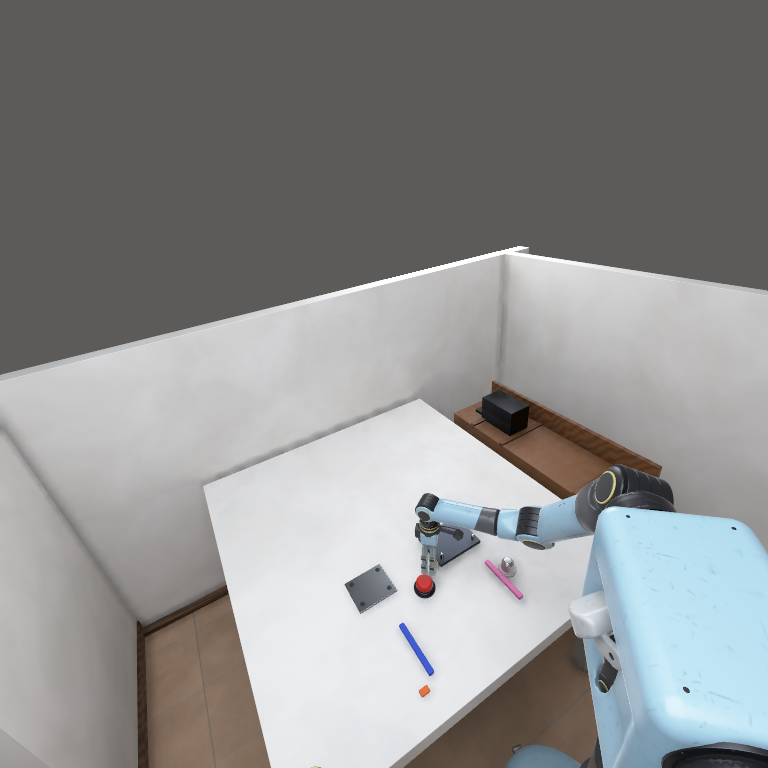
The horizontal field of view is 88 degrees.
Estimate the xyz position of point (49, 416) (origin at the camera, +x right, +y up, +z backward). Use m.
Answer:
(-1.257, -0.122, -1.481)

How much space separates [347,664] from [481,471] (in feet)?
3.04

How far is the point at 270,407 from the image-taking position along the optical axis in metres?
1.93

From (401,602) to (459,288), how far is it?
1621 mm

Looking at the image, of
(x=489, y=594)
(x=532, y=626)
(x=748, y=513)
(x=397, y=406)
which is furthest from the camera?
(x=397, y=406)

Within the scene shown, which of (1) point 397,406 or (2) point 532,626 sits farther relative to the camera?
(1) point 397,406

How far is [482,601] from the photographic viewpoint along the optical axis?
1.25 m

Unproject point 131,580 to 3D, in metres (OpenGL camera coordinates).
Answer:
(-1.219, -0.948, -1.903)

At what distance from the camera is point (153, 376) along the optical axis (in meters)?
1.61

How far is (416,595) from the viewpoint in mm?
1285

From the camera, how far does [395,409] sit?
7.451 ft

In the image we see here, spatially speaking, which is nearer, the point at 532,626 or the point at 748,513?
the point at 532,626

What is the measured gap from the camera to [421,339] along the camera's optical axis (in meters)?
2.24

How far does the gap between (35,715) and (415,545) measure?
1164mm

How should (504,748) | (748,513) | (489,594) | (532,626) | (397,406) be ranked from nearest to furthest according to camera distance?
1. (532,626)
2. (489,594)
3. (504,748)
4. (748,513)
5. (397,406)

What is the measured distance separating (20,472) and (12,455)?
2.65 inches

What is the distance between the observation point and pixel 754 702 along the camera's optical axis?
0.40m

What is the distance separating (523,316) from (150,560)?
236.8 cm

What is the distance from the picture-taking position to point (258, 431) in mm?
1942

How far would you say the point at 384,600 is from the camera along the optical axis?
1.28m

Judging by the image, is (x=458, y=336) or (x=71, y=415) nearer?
(x=71, y=415)

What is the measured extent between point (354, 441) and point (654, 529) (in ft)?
5.12

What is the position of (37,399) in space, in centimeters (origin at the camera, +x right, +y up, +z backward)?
(-126.8, -5.7, -144.2)
